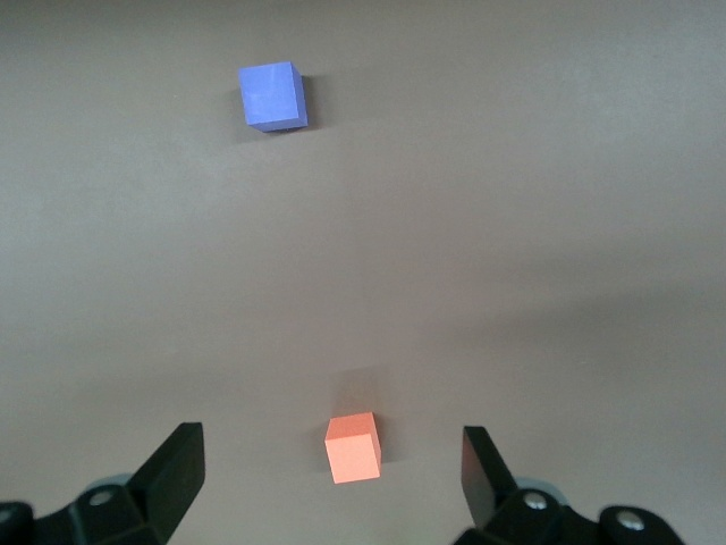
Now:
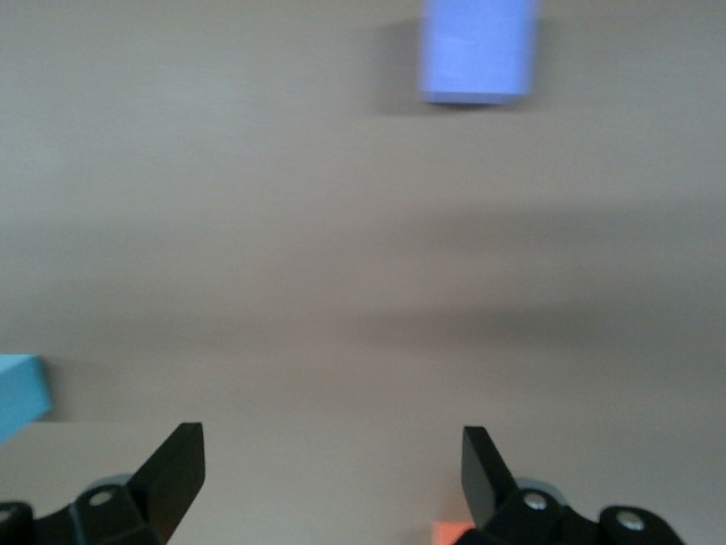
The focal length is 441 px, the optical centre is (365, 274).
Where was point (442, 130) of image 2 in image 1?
[276, 146]
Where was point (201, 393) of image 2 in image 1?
[154, 344]
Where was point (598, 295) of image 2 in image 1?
[395, 234]
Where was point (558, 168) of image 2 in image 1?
[350, 158]
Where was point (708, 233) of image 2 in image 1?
[450, 184]
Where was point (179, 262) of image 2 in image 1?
[129, 254]
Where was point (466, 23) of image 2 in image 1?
[260, 85]
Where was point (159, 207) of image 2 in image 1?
[111, 220]
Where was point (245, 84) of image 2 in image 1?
[154, 136]
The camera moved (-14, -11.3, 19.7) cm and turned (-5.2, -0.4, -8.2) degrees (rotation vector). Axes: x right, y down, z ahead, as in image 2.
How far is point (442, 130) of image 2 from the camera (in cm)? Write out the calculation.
In image 1: (276, 146)
Lens distortion: small
Without the rotation = (276, 146) rotated by (5.2, 0.4, 8.2) degrees = (299, 90)
Shift in x = 299 - 442 = -143 px
Pixels from centre = 299 - 365 = -66 px
Depth = (focal length · move right - pixels from centre · move ahead) / shift = (441 · (-14) - (-66) · 19.7) / (-143) = (-6174 - (-1300.2)) / (-143) = -4873.8 / (-143) = 34.1 cm
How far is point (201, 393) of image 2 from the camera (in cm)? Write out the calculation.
In image 1: (154, 344)
Lens distortion: small
Without the rotation = (154, 344) rotated by (5.2, 0.4, 8.2) degrees = (154, 273)
Shift in y = 273 - 393 = -120 px
Pixels from centre = 273 - 274 = -1 px
Depth = (focal length · move down - pixels from centre · move ahead) / shift = (441 · (-11.3) - (-1) · 19.7) / (-120) = (-4983.3 - (-19.7)) / (-120) = -4963.6 / (-120) = 41.4 cm
